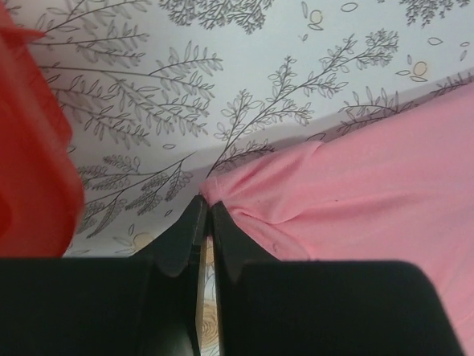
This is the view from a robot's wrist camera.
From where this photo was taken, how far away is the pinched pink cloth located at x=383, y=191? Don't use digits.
Seven inches.
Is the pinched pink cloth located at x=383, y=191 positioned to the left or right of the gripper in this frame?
Right.
